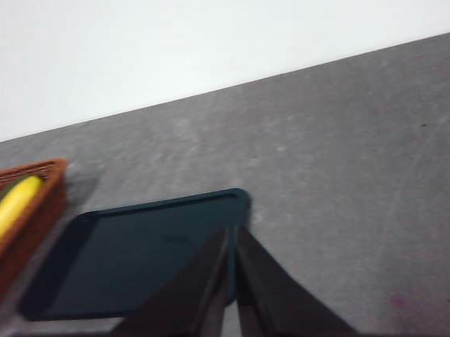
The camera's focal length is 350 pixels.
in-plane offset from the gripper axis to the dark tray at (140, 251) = 11 cm to the left, then 19 cm down
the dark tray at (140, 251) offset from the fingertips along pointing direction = 25 cm
